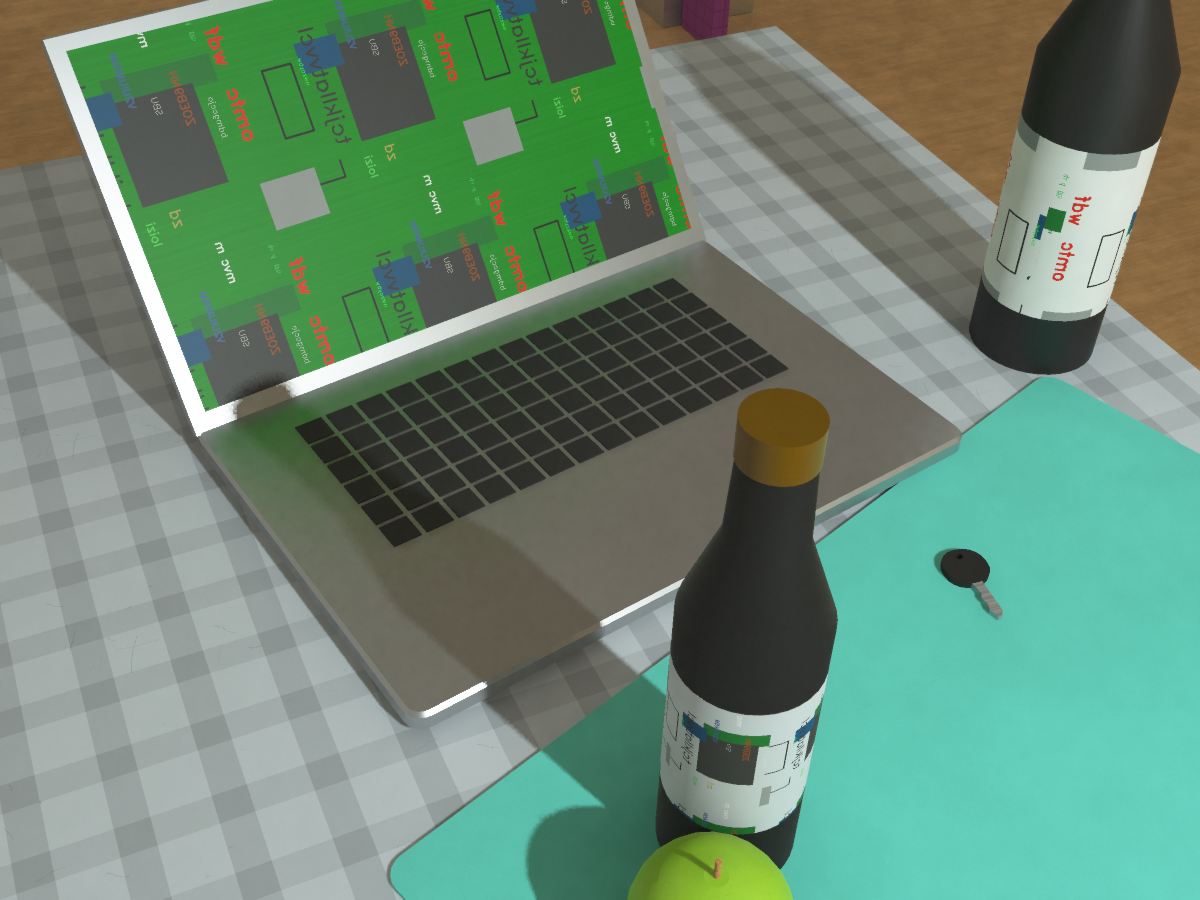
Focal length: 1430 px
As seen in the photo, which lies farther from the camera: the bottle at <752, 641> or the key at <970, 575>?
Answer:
the key
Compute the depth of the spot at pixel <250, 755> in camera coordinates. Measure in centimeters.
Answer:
approximately 64.1 cm
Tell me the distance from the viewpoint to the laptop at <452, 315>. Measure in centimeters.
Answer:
approximately 85.5 cm
